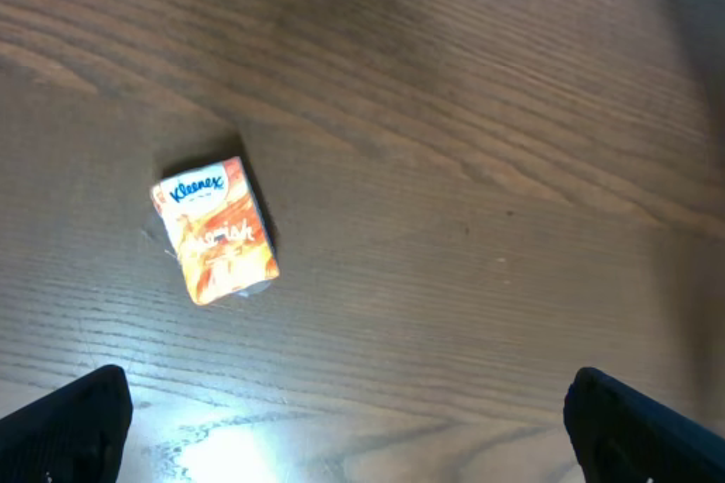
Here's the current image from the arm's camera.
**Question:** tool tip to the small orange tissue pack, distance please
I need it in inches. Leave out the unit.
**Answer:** 7.3

